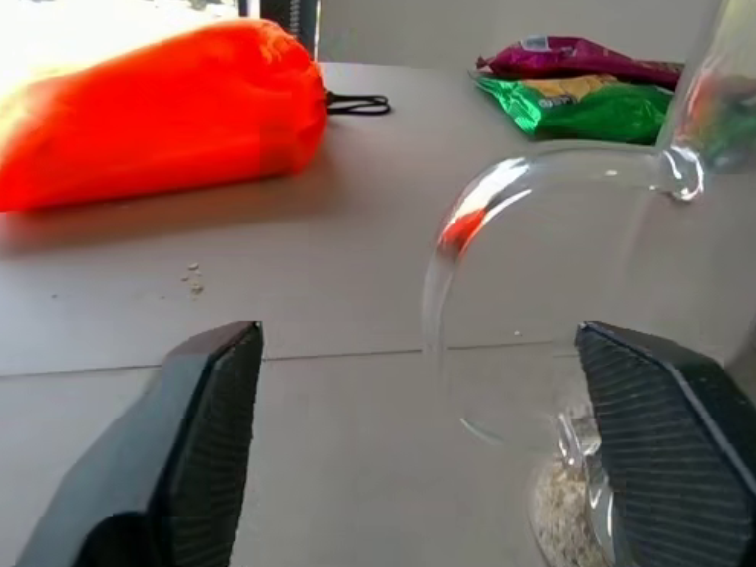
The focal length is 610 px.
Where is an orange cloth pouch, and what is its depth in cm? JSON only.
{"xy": [220, 104], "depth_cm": 25.3}
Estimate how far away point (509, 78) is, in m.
0.472
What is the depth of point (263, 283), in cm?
21.3
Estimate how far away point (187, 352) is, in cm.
8.5
